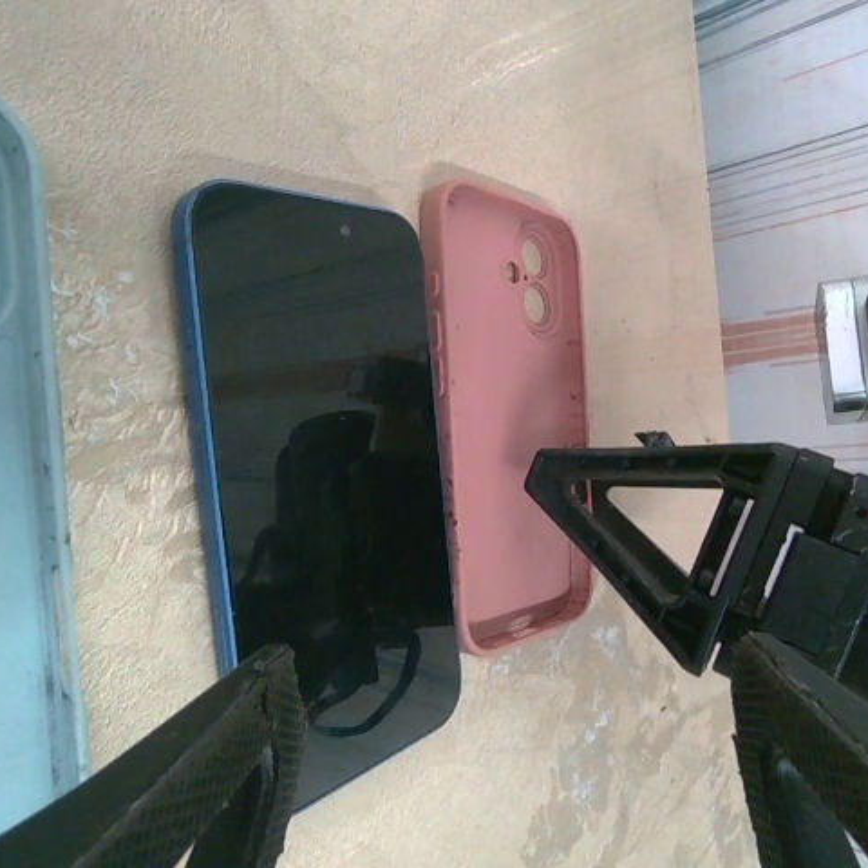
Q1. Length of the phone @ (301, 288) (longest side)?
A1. ~14.7 centimeters

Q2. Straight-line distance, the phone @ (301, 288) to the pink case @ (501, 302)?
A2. ~9.1 centimeters

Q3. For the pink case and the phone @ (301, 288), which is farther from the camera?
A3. the pink case

